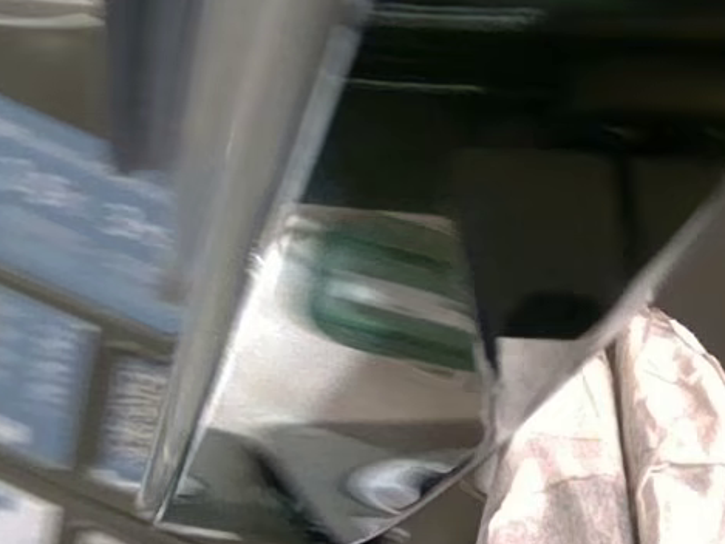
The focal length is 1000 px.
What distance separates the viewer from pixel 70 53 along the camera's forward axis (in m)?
0.580

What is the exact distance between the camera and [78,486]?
65.9 centimetres

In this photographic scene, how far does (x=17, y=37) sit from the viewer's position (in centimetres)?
58.9

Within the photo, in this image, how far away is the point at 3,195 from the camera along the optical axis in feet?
2.022

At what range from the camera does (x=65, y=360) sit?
634mm

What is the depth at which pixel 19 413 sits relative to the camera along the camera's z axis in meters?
0.655

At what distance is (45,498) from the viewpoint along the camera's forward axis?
0.669m

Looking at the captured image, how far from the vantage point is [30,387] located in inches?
25.46
